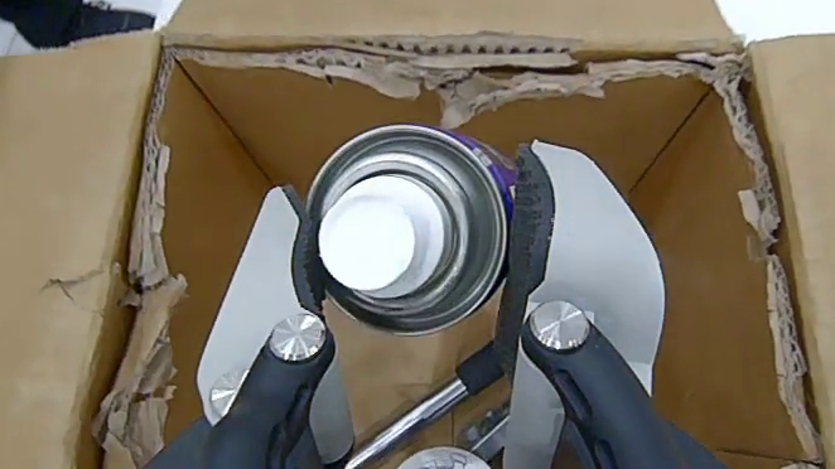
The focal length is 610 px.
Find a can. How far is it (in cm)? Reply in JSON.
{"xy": [410, 208], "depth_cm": 10.4}
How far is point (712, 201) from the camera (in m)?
0.25
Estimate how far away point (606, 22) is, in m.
0.24
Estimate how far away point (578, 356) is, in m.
0.08
